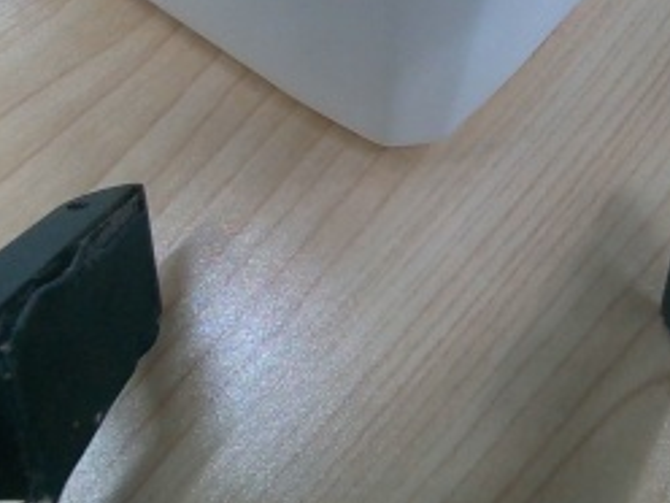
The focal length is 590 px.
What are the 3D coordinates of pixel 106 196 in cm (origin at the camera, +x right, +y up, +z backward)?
(-3.3, 0.8, -8.7)

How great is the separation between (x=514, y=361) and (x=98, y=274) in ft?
0.216

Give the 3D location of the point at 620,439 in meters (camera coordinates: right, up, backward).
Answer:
(0.046, -0.030, -0.093)

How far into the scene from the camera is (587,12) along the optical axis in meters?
0.124

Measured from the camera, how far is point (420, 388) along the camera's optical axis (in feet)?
0.318

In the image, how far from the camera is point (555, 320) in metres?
0.100

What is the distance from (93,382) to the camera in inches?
3.09

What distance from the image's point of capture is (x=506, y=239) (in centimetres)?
10.6

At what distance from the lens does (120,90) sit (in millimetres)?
121

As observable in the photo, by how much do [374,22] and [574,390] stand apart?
6.7 centimetres

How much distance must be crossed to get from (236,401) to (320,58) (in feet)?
0.189

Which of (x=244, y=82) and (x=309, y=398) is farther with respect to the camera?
(x=244, y=82)

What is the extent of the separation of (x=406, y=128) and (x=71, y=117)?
6.7 centimetres

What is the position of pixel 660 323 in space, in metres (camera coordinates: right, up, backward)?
(0.057, -0.013, -0.099)

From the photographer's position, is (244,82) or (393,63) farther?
(244,82)

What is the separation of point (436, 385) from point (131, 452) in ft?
0.163

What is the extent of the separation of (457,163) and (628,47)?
4.8cm

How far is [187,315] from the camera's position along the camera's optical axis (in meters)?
0.103

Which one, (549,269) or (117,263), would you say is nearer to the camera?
(117,263)

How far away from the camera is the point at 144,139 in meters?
0.116

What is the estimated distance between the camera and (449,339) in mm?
100
